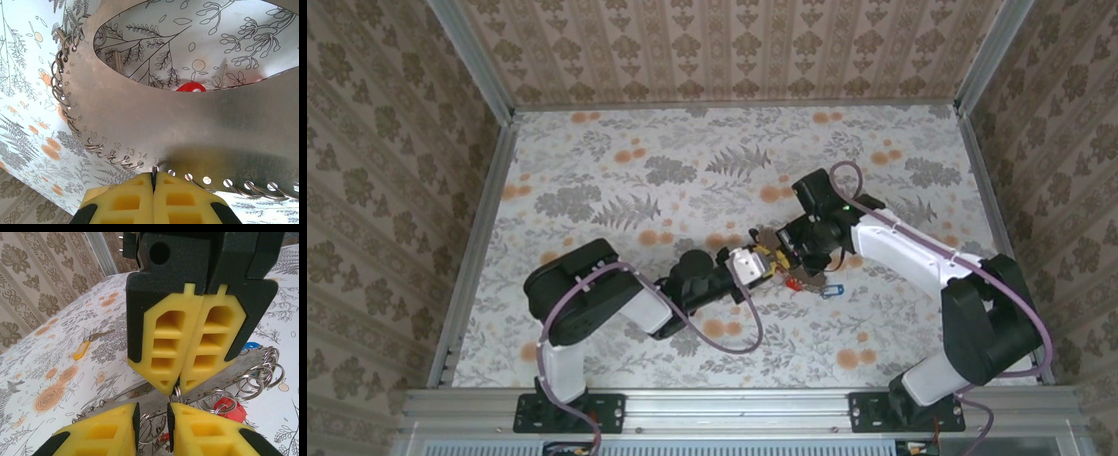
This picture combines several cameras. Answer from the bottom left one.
Query: the yellow-headed key near <82, 348> less than 200mm from the end effector fingertips
(yes/no)
Result: no
Query: How far forward must the end effector still travel before its fingertips draw even with the red-headed silvery key near <229, 410>?
Result: about 29mm
Query: Where does the red-headed silvery key near <229, 410> sit, left or right, with respect to the gripper?
Result: right
